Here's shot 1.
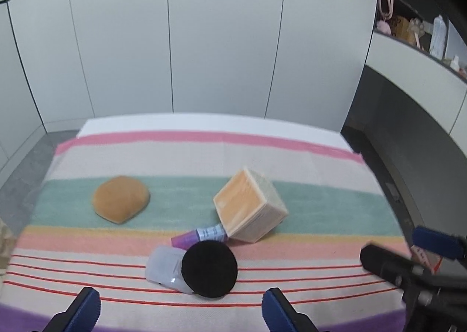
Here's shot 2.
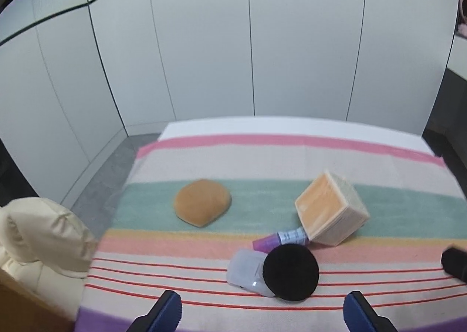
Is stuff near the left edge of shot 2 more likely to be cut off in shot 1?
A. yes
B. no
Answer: A. yes
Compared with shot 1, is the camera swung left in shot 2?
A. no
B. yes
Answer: B. yes
